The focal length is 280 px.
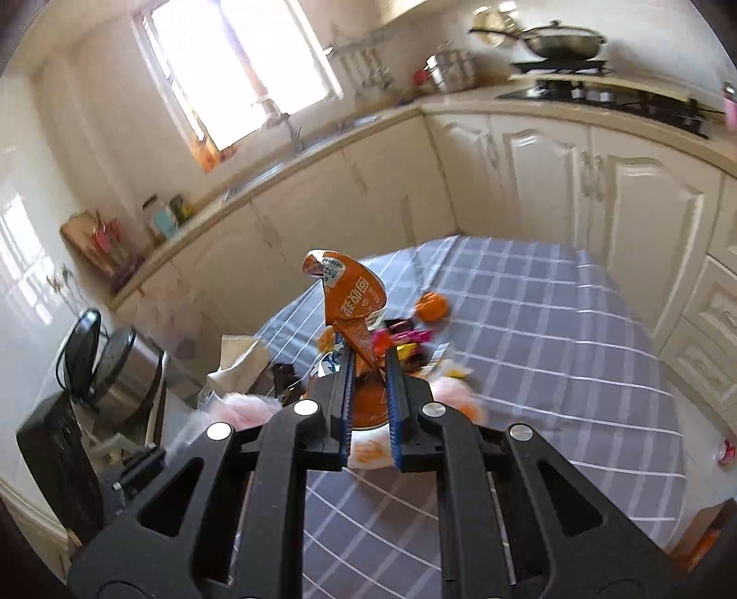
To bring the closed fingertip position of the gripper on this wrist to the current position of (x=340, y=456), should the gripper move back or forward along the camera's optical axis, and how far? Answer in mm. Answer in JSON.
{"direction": "back", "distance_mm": 63}

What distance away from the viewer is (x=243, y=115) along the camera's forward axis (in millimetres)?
1390

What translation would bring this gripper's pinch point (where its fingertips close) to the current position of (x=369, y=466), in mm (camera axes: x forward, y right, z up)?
(59, -2, -103)

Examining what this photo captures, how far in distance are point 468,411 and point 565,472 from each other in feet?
0.500

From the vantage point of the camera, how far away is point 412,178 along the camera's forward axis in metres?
1.276

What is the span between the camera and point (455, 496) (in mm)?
45

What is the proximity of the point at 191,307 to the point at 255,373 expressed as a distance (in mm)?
937

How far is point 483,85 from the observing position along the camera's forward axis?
47.03 inches

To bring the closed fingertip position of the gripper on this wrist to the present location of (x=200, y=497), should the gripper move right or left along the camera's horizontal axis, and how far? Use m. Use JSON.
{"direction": "left", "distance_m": 0.038}

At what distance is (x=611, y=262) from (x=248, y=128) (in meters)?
1.924

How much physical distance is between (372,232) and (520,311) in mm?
1104

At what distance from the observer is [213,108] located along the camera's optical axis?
128.6 cm

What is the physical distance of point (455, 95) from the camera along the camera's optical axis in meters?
1.117

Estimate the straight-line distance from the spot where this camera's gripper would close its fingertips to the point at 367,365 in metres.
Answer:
0.010

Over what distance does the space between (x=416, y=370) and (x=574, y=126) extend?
0.771m

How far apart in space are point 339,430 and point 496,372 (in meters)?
0.213

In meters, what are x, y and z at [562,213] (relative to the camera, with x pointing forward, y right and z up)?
(0.780, 0.642, 0.243)

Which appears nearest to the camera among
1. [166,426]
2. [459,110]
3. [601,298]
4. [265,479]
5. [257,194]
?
[265,479]

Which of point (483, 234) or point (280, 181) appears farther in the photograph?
point (483, 234)

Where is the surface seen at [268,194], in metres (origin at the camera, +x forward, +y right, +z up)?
(1.064, -0.416, 0.370)

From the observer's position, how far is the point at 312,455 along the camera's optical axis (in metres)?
0.066

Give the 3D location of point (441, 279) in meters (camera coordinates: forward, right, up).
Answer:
(0.362, 0.092, 0.007)

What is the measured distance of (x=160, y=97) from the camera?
3.319ft

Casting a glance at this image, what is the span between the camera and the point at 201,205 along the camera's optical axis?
1.440m

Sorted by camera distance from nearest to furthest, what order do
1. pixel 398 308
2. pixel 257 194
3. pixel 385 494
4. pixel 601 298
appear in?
pixel 385 494 → pixel 601 298 → pixel 398 308 → pixel 257 194

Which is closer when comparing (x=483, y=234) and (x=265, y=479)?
(x=265, y=479)

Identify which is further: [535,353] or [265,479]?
[535,353]
